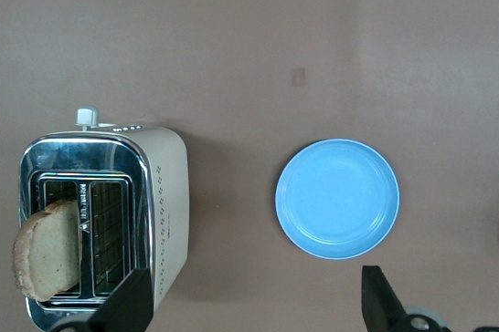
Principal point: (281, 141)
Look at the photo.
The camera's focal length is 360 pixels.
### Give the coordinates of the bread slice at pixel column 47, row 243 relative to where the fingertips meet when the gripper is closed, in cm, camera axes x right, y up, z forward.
(-24.6, -4.9, 22.1)

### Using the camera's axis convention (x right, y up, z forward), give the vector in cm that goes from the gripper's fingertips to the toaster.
(-16.7, 2.8, 23.3)

